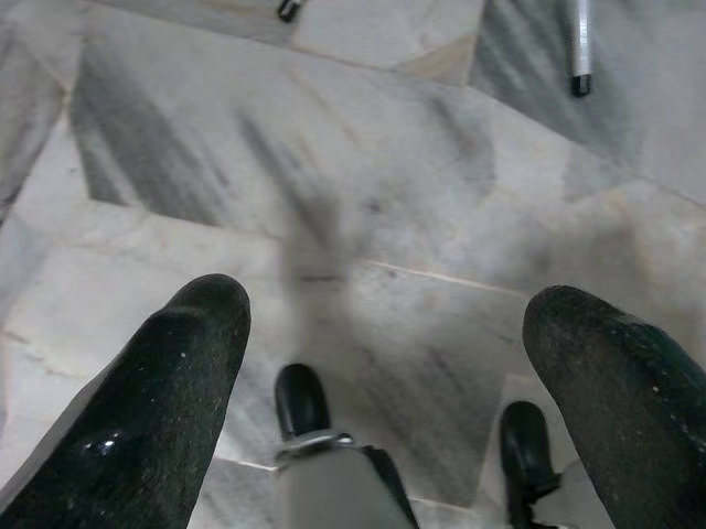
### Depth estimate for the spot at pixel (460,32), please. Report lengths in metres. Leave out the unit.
0.760

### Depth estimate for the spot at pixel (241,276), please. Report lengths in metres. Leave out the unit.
0.674

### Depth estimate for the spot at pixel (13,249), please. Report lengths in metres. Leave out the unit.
0.660

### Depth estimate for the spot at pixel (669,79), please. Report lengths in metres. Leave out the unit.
0.805

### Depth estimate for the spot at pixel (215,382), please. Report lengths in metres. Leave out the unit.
0.079

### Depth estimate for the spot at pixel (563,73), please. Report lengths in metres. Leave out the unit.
0.770

